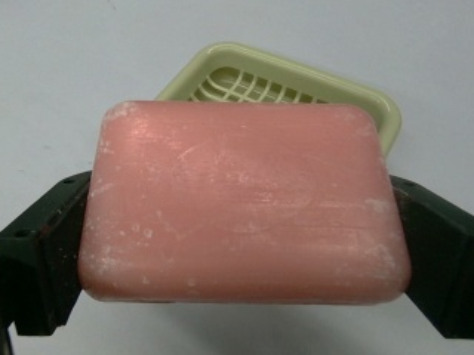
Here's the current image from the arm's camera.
### Would the pink soap bar at (240, 213) make it through a 3 cm-wide passage?
no

### Please estimate the real-world length of the pink soap bar at (240, 213), taking its longest visible dimension. Report lengths in centimeters.
7.2 cm

### Give me the range from the camera to the pink soap bar at (240, 213). Report lengths in centimeters.
7.3 cm

